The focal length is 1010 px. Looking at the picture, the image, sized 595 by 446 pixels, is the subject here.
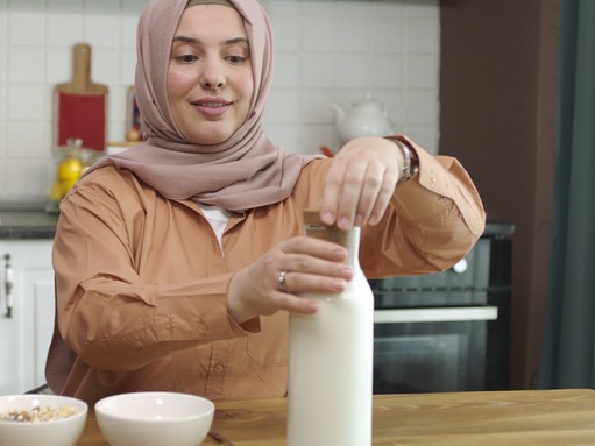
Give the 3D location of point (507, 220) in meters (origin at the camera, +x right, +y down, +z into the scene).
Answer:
(0.61, -0.01, 3.01)

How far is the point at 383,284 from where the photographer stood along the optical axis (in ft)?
8.87

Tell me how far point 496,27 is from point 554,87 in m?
0.35

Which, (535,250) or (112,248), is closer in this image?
(112,248)

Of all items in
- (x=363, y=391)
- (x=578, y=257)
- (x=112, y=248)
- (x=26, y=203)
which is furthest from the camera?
(x=26, y=203)

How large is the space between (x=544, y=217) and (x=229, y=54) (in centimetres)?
147

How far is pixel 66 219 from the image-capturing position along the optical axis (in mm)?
1494

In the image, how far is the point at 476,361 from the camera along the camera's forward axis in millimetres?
2811

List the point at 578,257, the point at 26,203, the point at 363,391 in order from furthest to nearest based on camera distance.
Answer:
the point at 26,203 > the point at 578,257 > the point at 363,391

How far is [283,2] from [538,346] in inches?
52.7

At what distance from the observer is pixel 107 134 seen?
312 cm

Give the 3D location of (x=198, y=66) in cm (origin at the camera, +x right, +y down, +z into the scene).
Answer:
(-16, -25, 161)

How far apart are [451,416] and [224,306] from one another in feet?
1.08

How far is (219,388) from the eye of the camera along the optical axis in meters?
1.46

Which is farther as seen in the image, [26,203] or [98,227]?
[26,203]

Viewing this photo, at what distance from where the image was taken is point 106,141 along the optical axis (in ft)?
10.2

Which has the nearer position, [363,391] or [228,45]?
[363,391]

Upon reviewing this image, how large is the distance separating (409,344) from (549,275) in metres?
0.41

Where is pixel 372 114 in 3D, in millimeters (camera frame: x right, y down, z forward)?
(229, -334, 3134)

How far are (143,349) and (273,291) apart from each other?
0.84 feet

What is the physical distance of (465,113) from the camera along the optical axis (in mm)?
3261

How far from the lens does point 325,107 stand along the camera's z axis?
333 cm

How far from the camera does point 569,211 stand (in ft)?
8.67
